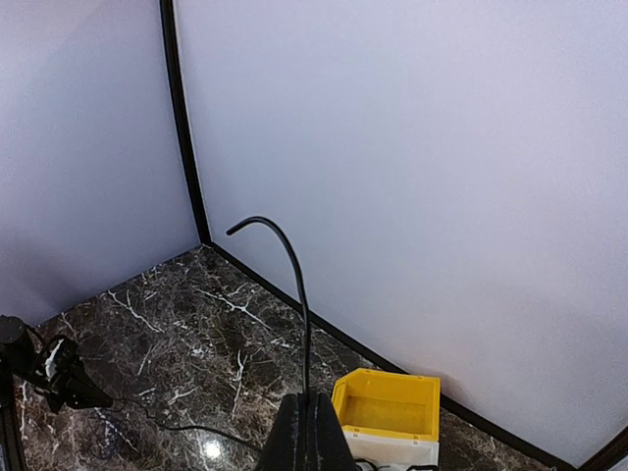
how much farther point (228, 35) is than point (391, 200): 13 cm
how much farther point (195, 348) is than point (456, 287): 22 cm
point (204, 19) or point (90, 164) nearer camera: point (204, 19)
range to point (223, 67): 69 cm
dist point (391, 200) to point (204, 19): 62 cm
